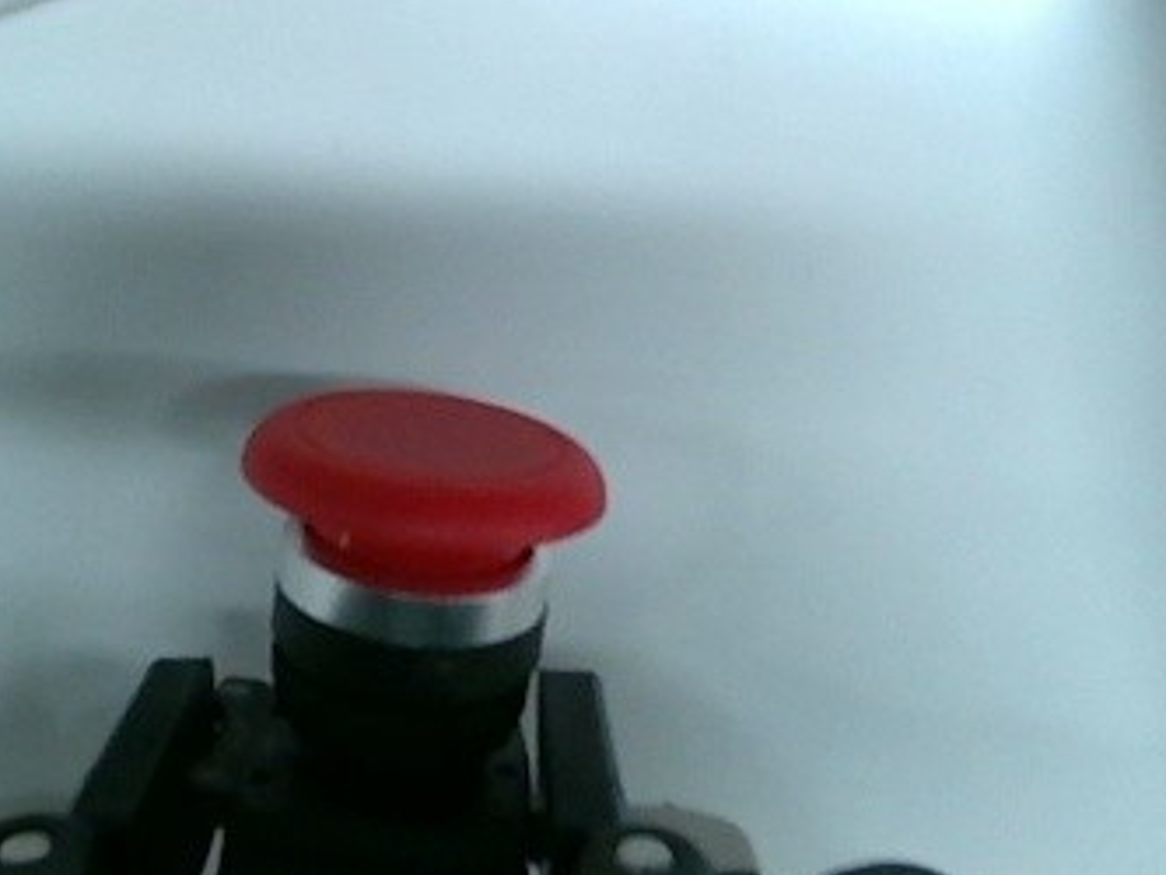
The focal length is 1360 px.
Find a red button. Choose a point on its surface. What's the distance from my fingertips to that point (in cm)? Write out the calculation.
Where the fingertips would meet: pixel (381, 750), depth ≈ 16.4 cm
Red button: pixel (428, 495), depth ≈ 13.6 cm
Ahead = object depth - fingertip depth = 13.6 - 16.4 = -2.8 cm
Right of the fingertips ≈ 0.7 cm
Down from the fingertips ≈ -3.6 cm
Distance = sqrt(ahead^2 + right^2 + down^2) = sqrt((-2.8)^2 + 0.7^2 + (-3.6)^2) = 4.6 cm
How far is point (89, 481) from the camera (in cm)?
22.6
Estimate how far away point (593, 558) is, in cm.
21.9
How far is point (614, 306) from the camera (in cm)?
23.0
